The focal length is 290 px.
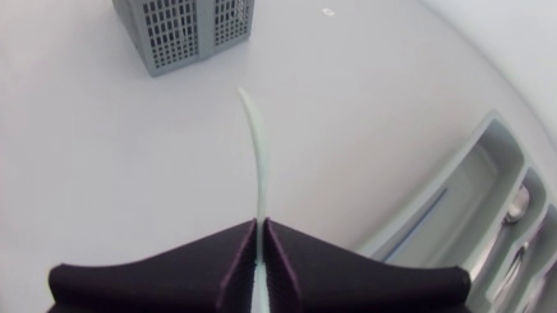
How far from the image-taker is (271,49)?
1.190 ft

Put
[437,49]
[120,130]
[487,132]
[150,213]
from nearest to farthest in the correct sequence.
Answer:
1. [150,213]
2. [120,130]
3. [487,132]
4. [437,49]

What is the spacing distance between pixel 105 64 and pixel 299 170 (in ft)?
0.92

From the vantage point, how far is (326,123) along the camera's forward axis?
32.0cm

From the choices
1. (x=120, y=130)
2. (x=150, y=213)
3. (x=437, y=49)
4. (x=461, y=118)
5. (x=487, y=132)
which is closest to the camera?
(x=150, y=213)

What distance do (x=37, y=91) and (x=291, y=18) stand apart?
0.38 meters

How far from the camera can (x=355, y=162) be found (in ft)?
0.99

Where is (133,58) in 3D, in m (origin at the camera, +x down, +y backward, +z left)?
(-0.126, -0.325, 0.185)

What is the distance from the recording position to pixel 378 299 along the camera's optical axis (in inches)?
1.62

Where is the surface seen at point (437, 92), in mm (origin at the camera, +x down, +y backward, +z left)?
(-94, -381, -239)

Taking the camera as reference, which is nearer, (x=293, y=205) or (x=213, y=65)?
(x=293, y=205)

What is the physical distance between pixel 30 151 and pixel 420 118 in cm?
48.8

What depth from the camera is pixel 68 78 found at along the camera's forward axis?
297 mm

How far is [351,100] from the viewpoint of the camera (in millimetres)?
342

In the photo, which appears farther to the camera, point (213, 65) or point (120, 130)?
point (213, 65)

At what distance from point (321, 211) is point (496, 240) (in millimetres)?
242

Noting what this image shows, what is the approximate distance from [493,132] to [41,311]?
559mm

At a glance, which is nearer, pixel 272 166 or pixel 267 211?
pixel 267 211

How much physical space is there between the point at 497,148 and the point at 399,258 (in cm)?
21.9

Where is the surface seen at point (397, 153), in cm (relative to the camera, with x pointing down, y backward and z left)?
(-0.2, -31.7, -13.8)

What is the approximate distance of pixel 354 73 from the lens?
1.198 ft

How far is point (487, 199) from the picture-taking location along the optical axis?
292 millimetres

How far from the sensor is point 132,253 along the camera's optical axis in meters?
0.23
